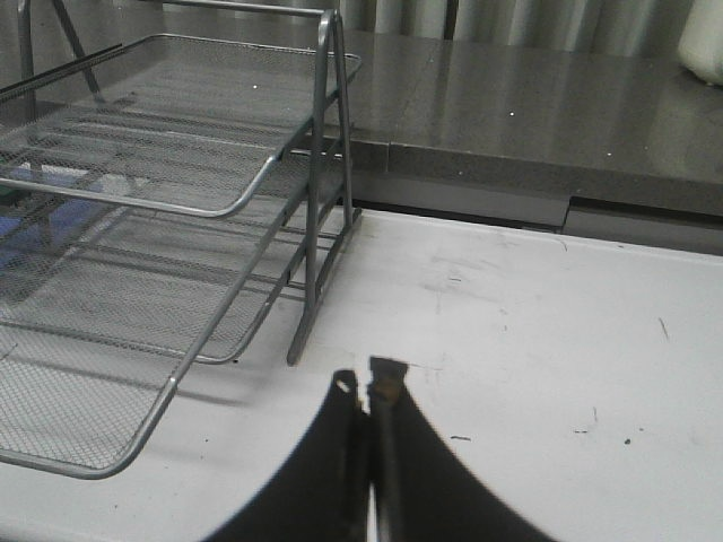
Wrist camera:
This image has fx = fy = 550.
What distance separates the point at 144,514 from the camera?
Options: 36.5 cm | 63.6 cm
36.5 cm
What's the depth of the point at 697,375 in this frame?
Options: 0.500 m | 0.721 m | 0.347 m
0.500 m
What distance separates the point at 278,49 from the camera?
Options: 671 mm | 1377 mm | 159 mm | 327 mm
671 mm
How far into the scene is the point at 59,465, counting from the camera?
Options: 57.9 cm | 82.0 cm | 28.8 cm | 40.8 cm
28.8 cm
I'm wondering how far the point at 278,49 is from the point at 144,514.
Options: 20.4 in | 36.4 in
20.4 in
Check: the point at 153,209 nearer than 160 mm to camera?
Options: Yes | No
No
